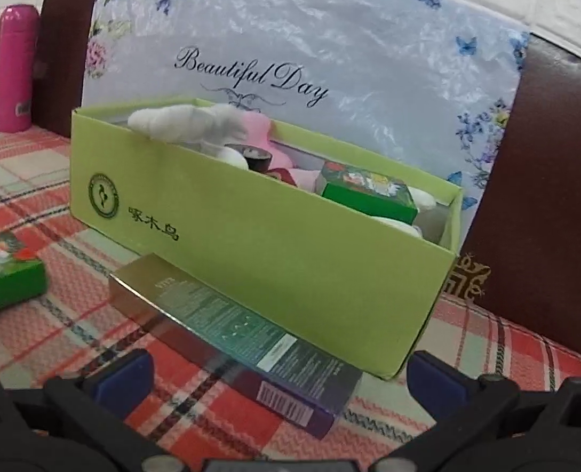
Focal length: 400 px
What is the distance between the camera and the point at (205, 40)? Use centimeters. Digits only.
36.2

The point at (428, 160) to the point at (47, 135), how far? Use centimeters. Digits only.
48.5

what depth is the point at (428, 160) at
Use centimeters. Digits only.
31.9

